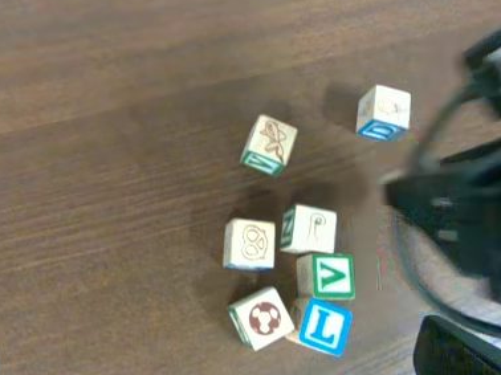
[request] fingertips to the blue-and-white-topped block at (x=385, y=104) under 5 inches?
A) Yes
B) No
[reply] B
